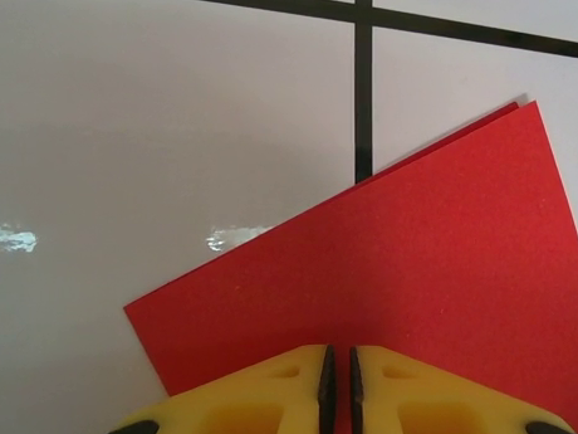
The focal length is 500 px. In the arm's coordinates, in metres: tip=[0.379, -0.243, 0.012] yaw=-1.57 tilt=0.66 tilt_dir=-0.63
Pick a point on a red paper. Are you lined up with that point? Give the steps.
Red paper: pixel (445, 262)
Going straight down, the gripper lands at: (337, 363)
Gap right in the image ≈ 0.026 m
Gap up in the image ≈ 0.019 m
Image right, in the arm's axes = (cos(yaw), sin(yaw)) = (cos(-1.57), sin(-1.57)) = (0.001, -1.000)
Image up, in the arm's axes = (-sin(yaw), cos(yaw)) = (1.000, 0.001)
Move = gap right × image right + gap up × image up = 0.026 × (0.001, -1.000) + 0.019 × (1.000, 0.001) = (0.019, -0.026) m
New position = tip + move = (0.379, -0.243) + (0.019, -0.026) = (0.398, -0.269) m
Distance to move = √(0.019² + (-0.026)²) = 0.032 m
Lined up (within 0.02 m)? 0.032 ≥ 0.02, so no
